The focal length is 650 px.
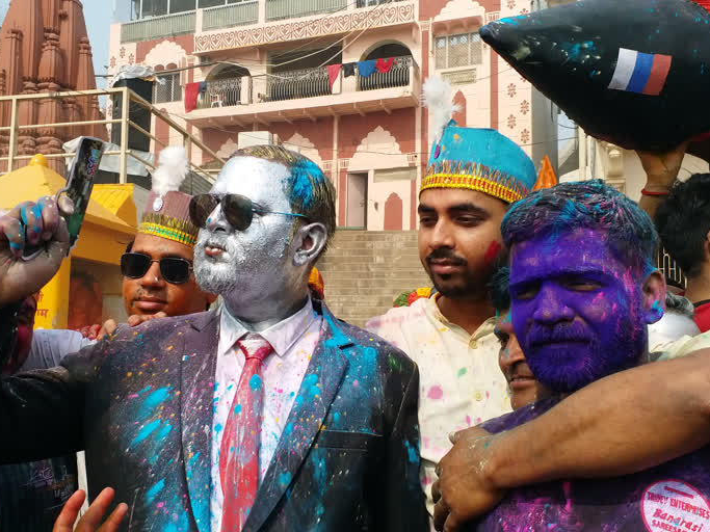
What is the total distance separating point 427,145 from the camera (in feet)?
67.4

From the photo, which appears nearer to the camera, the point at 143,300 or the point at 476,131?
the point at 476,131

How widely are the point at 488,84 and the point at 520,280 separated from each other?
1984 cm

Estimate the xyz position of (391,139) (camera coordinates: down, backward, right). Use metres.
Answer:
(-4.08, -21.01, 1.17)

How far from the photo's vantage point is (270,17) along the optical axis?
23.0 meters

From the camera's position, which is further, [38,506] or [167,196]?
[167,196]

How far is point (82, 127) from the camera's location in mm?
13188

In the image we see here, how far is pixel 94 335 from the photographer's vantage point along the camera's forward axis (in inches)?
136

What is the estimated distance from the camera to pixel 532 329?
4.25ft

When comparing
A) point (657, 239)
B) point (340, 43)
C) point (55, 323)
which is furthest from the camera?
point (340, 43)

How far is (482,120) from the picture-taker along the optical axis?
20.1m

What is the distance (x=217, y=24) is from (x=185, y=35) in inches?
50.8

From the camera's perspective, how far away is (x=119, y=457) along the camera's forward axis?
62.9 inches

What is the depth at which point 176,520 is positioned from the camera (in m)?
1.50

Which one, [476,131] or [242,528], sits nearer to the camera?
[242,528]

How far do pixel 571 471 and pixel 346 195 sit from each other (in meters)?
20.2

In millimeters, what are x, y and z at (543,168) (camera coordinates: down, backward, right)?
(-390, -2616, 755)

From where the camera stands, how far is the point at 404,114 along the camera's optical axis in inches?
827

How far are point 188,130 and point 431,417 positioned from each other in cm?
2220

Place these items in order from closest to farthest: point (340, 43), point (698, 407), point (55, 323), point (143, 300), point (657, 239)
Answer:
point (698, 407) < point (657, 239) < point (143, 300) < point (55, 323) < point (340, 43)

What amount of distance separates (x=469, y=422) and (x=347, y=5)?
862 inches

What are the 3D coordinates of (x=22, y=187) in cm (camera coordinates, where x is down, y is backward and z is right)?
(-63, -518, -265)

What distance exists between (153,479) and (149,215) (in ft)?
6.35
